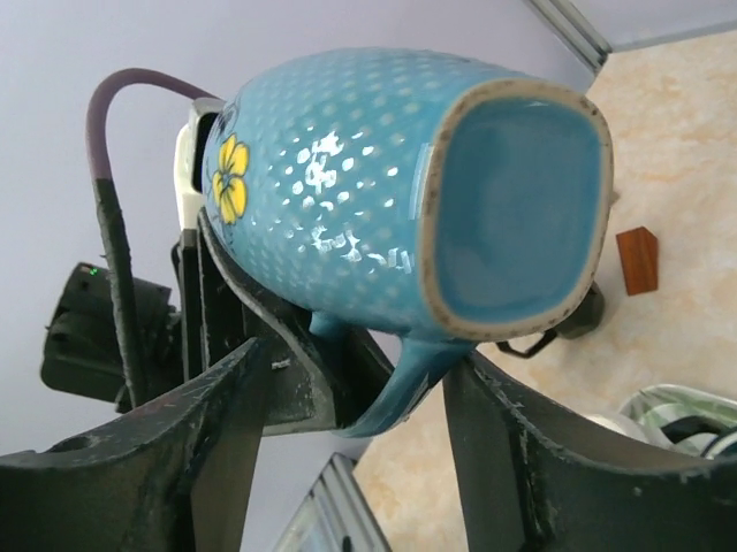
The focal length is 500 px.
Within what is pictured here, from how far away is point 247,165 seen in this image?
122mm

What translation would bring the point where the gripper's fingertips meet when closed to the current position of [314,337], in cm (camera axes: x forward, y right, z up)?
(1.3, -1.3, 0.2)

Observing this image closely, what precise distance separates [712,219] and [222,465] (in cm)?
50.5

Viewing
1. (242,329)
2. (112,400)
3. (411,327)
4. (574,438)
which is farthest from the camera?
(112,400)

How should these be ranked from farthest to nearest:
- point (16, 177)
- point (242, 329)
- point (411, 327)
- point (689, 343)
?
1. point (16, 177)
2. point (689, 343)
3. point (242, 329)
4. point (411, 327)

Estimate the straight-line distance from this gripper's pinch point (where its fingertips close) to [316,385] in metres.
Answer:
0.017

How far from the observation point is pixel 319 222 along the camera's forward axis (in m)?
0.102

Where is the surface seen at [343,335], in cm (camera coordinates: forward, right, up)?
(16.2, -0.8, -1.9)

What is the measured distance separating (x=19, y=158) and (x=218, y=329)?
487 millimetres

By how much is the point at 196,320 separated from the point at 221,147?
0.103 metres

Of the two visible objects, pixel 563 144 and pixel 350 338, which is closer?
pixel 563 144

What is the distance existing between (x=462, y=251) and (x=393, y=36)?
63.6cm

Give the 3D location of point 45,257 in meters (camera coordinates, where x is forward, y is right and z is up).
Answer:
(0.572, -0.374, 0.022)

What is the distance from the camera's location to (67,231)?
573mm

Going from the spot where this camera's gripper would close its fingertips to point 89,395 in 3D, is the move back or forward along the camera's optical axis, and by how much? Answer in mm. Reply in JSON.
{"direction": "forward", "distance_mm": 133}

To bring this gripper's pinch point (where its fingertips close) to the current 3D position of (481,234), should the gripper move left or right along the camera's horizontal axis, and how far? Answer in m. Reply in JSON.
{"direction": "right", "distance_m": 0.025}

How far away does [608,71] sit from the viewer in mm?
678

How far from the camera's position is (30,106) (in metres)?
0.531

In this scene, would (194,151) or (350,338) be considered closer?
(350,338)

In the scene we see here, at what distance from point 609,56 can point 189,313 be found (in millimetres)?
711

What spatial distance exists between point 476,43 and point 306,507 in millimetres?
728

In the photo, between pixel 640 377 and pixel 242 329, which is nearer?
pixel 242 329

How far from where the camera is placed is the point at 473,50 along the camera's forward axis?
689 millimetres

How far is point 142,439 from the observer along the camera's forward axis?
7.5 centimetres

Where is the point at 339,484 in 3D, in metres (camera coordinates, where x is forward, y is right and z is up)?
(0.726, -0.043, -0.306)

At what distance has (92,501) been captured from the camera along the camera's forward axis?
0.052 metres

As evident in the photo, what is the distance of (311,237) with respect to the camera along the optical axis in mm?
105
